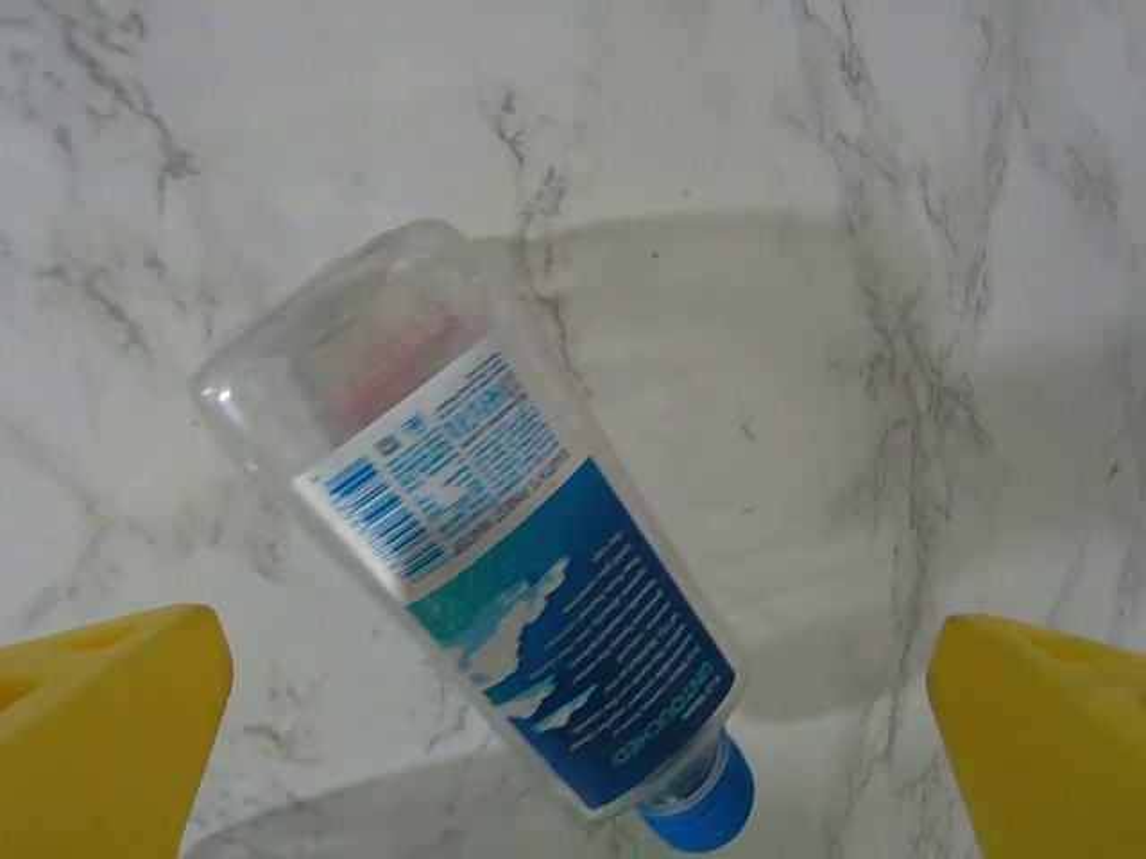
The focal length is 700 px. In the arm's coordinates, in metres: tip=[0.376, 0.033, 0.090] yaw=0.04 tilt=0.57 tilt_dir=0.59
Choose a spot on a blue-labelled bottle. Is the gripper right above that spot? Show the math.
Blue-labelled bottle: at (520, 555)
Where the gripper would land: (506, 574)
Offset right in the image ≈ 0.003 m
Offset up in the image ≈ 0.003 m
Image right, in the arm's axes = (cos(yaw), sin(yaw)) = (cos(0.04), sin(0.04)) = (0.999, 0.040)
Image up, in the arm's axes = (-sin(yaw), cos(yaw)) = (-0.040, 0.999)
Move = offset right × image right + offset up × image up = 0.003 × (0.999, 0.040) + 0.003 × (-0.040, 0.999) = (0.003, 0.003) m
New position = tip + move = (0.376, 0.033) + (0.003, 0.003) = (0.379, 0.036) m
Length of the move = √(0.003² + 0.003²) = 0.004 m
Lined up (within 0.02 m)? 0.004 < 0.02, so yes
